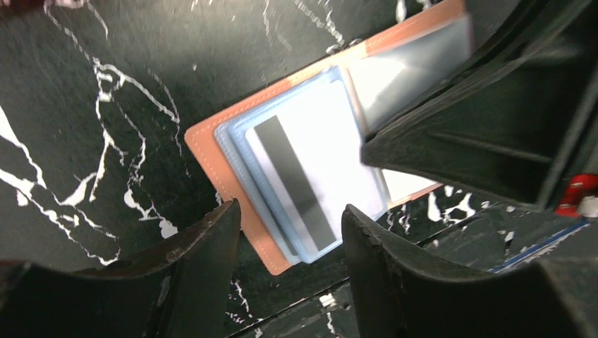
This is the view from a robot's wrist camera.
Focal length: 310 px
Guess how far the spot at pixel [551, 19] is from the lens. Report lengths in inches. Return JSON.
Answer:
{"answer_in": 3.9}
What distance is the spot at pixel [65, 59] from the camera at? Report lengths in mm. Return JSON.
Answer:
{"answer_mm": 125}
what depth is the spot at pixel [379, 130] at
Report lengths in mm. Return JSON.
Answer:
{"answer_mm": 166}
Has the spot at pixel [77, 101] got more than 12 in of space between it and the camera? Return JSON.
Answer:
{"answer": false}
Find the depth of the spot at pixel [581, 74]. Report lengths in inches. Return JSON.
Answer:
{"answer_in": 4.1}
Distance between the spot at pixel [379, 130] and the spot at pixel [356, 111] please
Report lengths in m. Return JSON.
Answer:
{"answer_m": 0.017}
